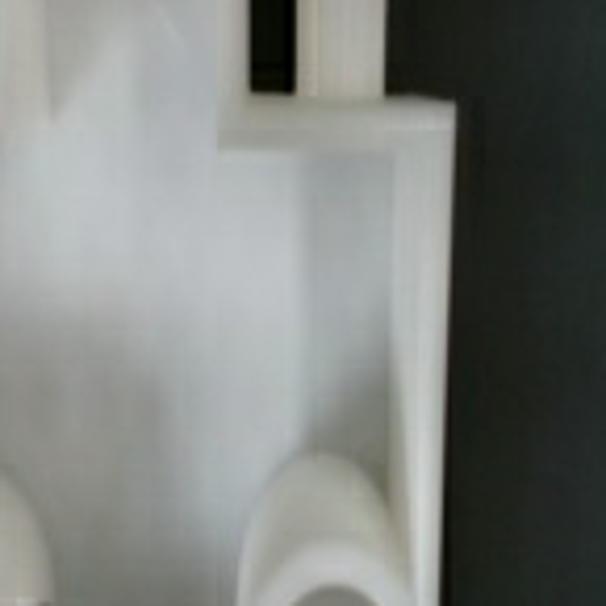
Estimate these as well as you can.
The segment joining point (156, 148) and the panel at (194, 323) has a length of 20 millimeters.
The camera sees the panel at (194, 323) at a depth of 127 millimeters.
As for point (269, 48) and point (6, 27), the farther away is point (269, 48).
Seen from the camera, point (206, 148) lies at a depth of 124 millimeters.
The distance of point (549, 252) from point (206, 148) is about 68 millimeters.
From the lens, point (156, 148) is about 123 millimeters away.
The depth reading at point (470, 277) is 130 millimeters.
